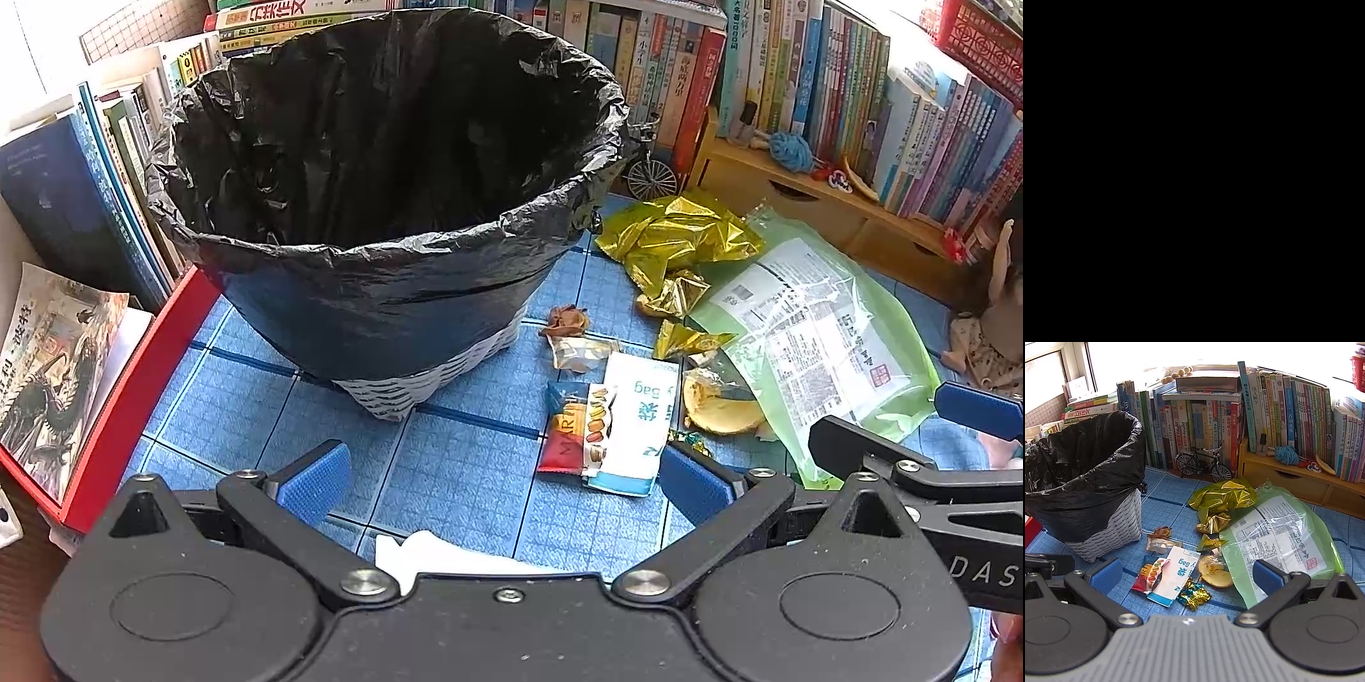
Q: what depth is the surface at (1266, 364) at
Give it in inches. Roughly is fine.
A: 21 inches.
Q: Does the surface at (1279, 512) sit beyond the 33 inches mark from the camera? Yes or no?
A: No.
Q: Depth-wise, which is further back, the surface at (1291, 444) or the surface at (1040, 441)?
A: The surface at (1291, 444).
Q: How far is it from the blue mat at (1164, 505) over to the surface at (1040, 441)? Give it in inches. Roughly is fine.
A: 14 inches.
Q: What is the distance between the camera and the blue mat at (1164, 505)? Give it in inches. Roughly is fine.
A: 20 inches.
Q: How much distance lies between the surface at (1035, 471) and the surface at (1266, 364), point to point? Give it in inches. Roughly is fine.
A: 29 inches.
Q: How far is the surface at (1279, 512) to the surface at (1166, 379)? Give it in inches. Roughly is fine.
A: 18 inches.
